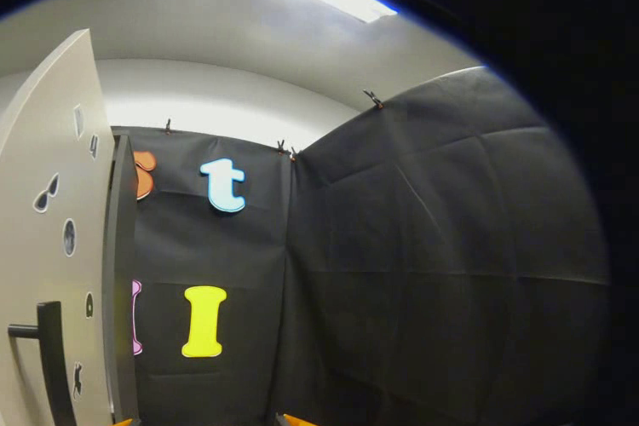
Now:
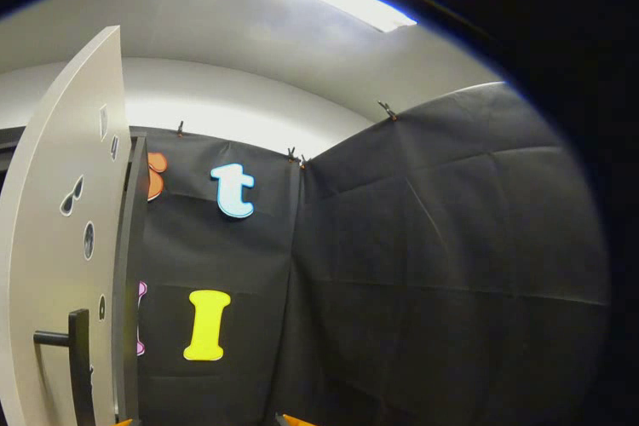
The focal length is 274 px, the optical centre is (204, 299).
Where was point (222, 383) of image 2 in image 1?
[223, 380]
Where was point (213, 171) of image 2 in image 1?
[203, 167]
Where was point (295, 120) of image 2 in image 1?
[284, 114]
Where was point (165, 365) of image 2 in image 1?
[164, 364]
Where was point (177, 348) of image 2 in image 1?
[175, 346]
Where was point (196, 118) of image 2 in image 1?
[183, 116]
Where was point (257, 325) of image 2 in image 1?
[255, 320]
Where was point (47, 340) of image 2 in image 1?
[20, 333]
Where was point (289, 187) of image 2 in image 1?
[280, 180]
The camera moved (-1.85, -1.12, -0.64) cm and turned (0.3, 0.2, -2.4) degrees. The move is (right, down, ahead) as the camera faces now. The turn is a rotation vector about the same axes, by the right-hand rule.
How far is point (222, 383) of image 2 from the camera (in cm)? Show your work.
Match in image 1: (223, 380)
Lens distortion: too large to triangulate
Estimated depth ≈ 100.8 cm
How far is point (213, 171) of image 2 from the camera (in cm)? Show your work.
Match in image 1: (203, 167)
Lens distortion: too large to triangulate
Estimated depth ≈ 91.2 cm
